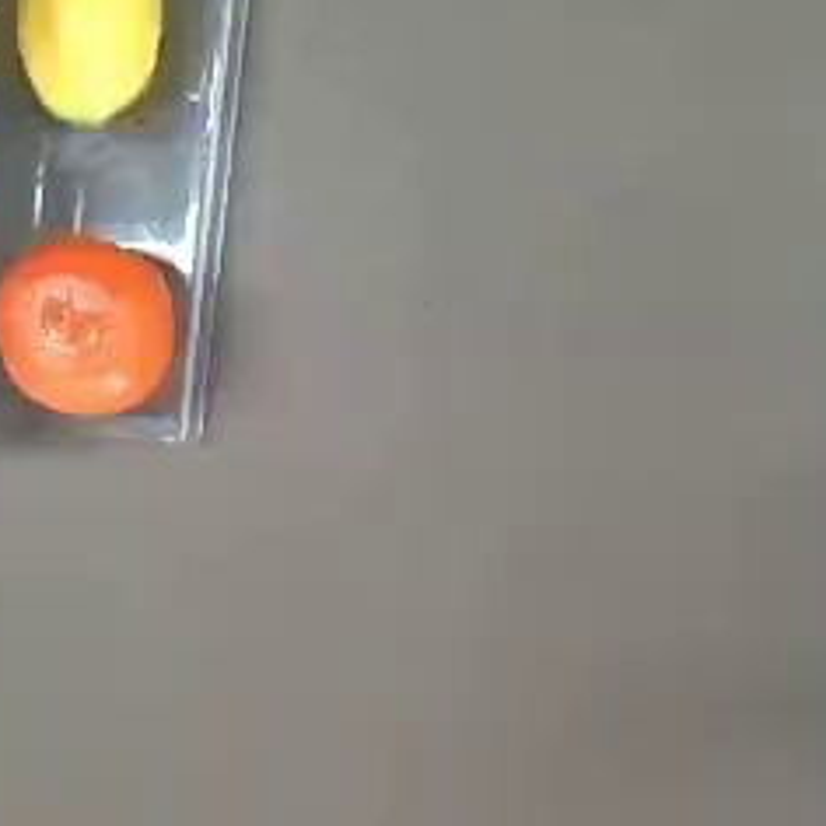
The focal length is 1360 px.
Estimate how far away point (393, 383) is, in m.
0.633
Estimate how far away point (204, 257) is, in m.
0.621
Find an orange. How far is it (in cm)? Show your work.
Position in the image: (82, 309)
Edge pixels: (84, 239), (84, 414)
Span in pixels = 414 - 239 = 175 px
Real span ≈ 7.2 cm
Distance = focal length · real span / span in pixels = 1360 · 7.2 / 175 = 56.0 cm
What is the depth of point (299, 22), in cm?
60.5
